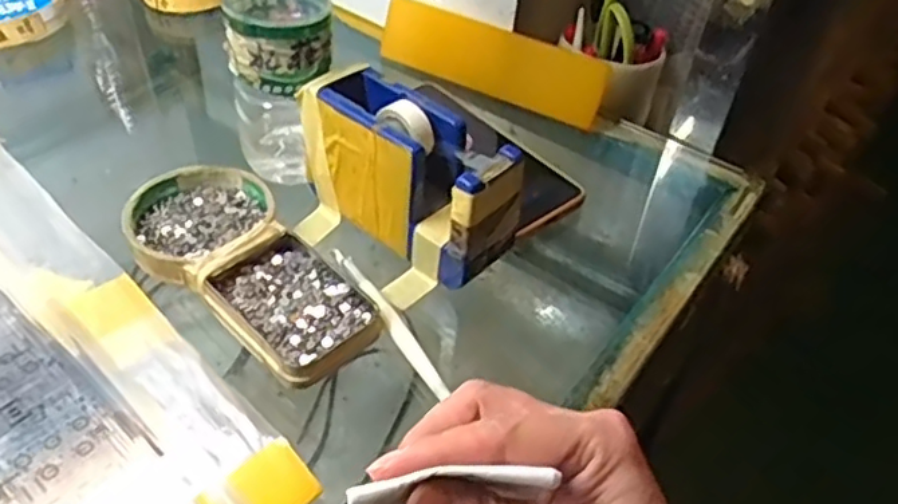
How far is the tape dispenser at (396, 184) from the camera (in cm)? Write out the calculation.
Endpoints: (406, 86), (406, 306)
Physical size ≈ 12.7 cm
Apparent size = 306 - 86 = 220 px
Focal length ≈ 750 px
Depth = focal length · physical size / apparent size = 750 · 12.7 / 220 = 43.3 cm
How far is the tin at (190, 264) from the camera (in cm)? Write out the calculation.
Endpoints: (139, 266), (257, 176)
Physical size ≈ 8.6 cm
Apparent size = √((257 - 139)² + (266 - 176)²) = 148 px
Depth = focal length · physical size / apparent size = 750 · 8.6 / 148 = 43.6 cm
